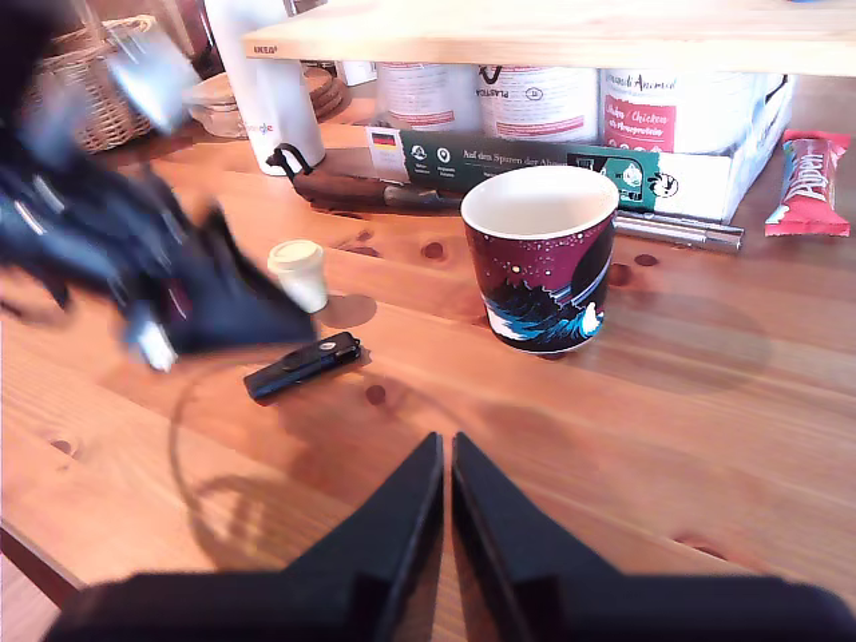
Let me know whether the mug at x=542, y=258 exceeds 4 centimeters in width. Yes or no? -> Yes
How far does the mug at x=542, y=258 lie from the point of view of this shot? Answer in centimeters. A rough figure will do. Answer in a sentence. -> From the viewpoint of this photo, the mug at x=542, y=258 is 31 centimeters away.
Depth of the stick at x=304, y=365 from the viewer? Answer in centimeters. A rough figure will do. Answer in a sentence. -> The estimated depth of the stick at x=304, y=365 from the camera is 36 centimeters.
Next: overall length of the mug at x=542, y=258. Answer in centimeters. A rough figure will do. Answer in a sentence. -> The actual length of the mug at x=542, y=258 is close to 11 centimeters.
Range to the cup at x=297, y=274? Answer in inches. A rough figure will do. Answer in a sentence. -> The camera sees the cup at x=297, y=274 at a depth of 16 inches.
